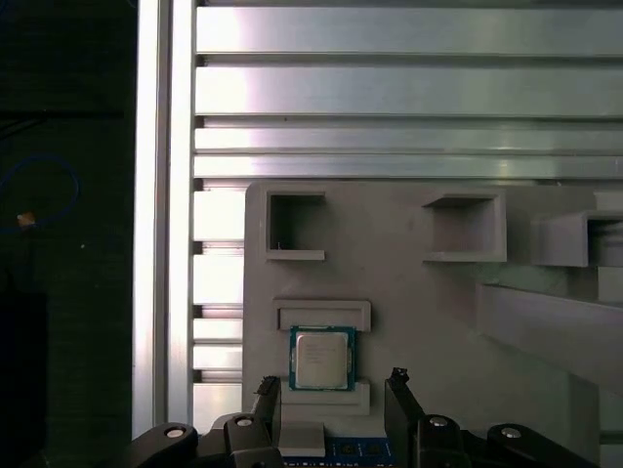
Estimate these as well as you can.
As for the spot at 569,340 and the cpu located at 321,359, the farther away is the cpu located at 321,359.
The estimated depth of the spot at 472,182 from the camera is 0.246 m.
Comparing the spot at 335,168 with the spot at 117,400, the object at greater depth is the spot at 117,400.
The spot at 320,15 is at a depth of 0.250 m.
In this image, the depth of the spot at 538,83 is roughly 0.249 m.
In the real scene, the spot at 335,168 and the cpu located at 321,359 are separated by 0.116 m, point to point.
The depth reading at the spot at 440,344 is 0.234 m.
